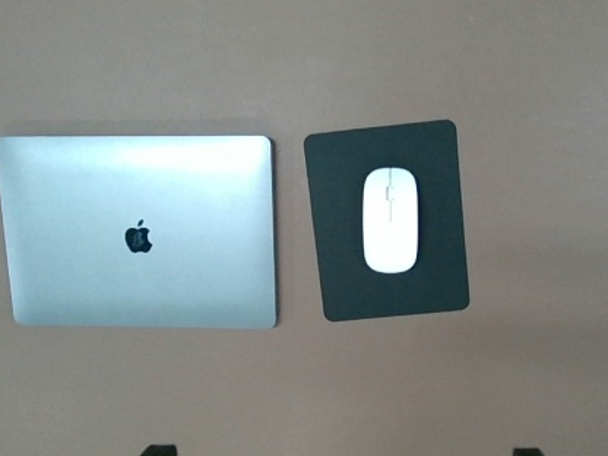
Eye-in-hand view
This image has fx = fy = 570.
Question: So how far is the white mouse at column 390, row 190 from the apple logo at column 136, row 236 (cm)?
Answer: Roughly 28.4 centimeters.

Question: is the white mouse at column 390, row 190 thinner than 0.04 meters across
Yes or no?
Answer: no

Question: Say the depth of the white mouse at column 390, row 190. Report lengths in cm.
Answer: Maybe 60.1 centimeters.

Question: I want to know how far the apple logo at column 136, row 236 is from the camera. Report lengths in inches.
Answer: I'd estimate 24.4 inches.

